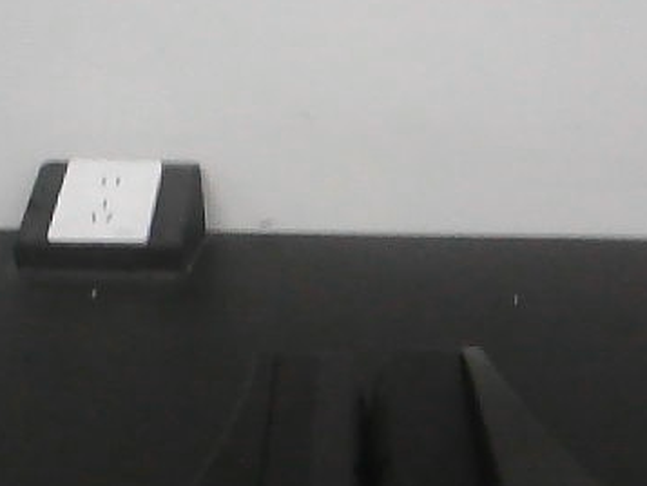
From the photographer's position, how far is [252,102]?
0.80 meters

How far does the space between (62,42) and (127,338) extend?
0.29 m

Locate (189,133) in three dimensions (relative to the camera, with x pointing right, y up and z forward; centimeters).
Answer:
(-12.1, 10.0, 81.4)

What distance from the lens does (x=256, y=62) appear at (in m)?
0.78

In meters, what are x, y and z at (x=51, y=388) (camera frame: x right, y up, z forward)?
(-0.179, -0.096, 0.614)

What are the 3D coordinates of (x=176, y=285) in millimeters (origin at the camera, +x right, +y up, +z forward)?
(-120, -35, 750)

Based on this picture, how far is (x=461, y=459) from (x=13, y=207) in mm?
818

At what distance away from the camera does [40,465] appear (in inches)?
21.25

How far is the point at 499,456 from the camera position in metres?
0.09

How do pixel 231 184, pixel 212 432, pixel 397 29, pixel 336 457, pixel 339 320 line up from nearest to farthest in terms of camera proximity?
pixel 336 457 → pixel 212 432 → pixel 339 320 → pixel 397 29 → pixel 231 184

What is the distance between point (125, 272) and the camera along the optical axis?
77.3 centimetres

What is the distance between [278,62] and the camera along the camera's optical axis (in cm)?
78.0

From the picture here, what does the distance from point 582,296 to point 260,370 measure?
63.4 cm

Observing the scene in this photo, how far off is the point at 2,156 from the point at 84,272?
0.500ft

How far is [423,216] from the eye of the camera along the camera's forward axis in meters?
0.82

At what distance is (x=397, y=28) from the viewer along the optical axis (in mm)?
758

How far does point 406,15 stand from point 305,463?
698 mm

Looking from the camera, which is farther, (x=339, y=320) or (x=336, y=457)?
(x=339, y=320)

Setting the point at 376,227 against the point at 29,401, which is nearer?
the point at 29,401

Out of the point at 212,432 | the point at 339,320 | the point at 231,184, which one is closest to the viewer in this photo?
the point at 212,432

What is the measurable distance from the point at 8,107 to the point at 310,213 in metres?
0.29

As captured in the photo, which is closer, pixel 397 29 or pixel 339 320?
pixel 339 320

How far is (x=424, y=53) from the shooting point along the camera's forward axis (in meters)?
0.77
